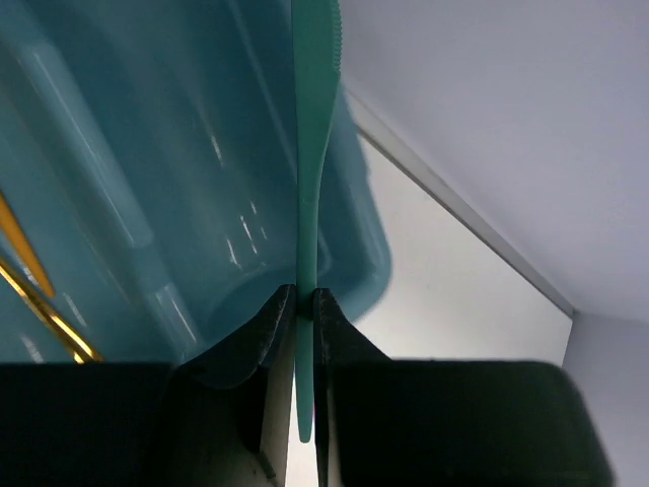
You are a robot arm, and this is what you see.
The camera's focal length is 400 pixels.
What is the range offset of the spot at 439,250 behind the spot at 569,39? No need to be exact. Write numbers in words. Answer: Twenty-one centimetres
